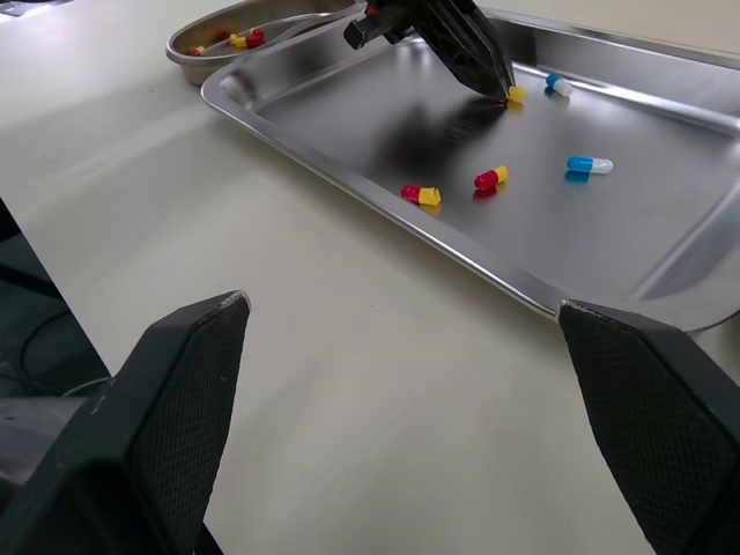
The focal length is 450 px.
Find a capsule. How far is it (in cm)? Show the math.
Position in the image: (586, 164)
Edge pixels: (567, 162), (611, 167)
Size in the image = √((611 - 567)² + (167 - 162)²) = 44 px
Physical size ≈ 2.1 cm
Depth = focal length × physical size / size in the image = 450 × 2.1 / 44 = 21.5 cm
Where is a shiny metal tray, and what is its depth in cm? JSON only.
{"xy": [641, 237], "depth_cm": 18.9}
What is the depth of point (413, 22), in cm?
26.9
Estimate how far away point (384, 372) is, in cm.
16.1
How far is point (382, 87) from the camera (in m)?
0.31
